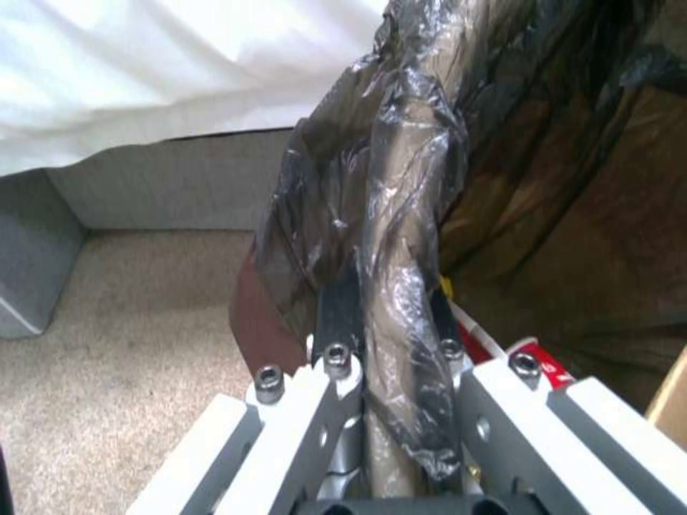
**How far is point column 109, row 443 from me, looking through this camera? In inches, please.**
roughly 17.1 inches

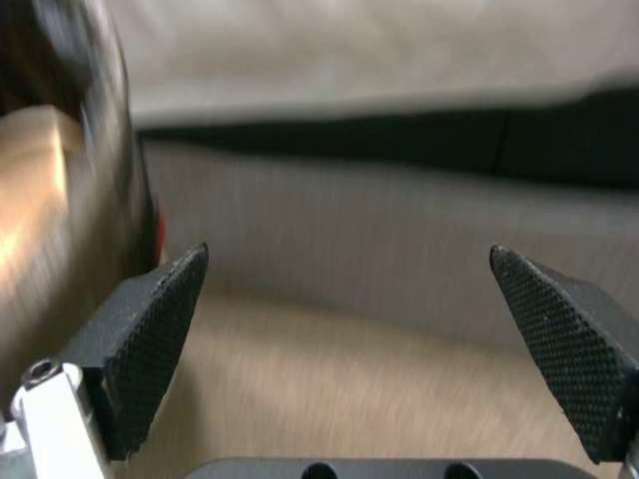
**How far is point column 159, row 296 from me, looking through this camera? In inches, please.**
roughly 3.5 inches

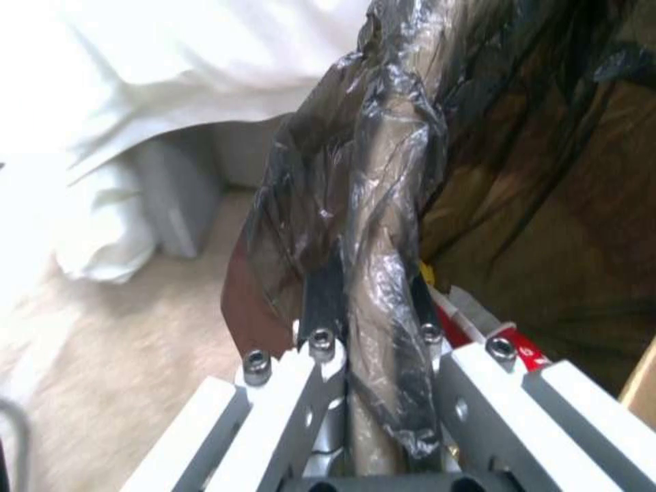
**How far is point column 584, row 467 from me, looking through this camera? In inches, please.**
roughly 2.4 inches

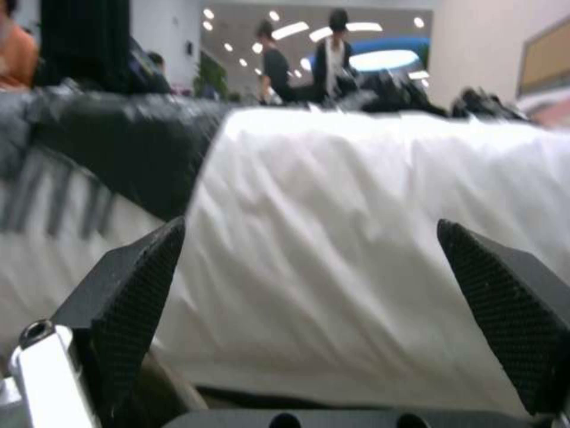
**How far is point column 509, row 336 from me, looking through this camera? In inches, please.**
roughly 3.4 inches

